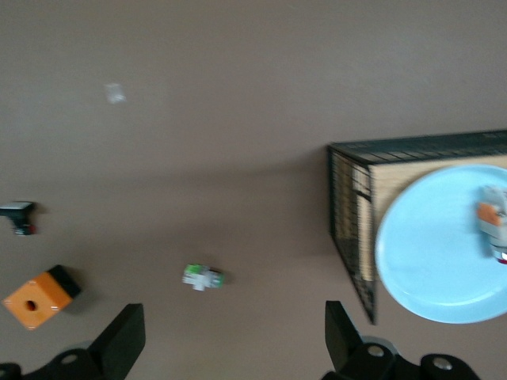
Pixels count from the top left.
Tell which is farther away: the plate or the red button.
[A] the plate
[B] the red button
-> B
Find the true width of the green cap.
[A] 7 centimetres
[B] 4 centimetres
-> B
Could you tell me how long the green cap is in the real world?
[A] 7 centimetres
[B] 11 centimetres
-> A
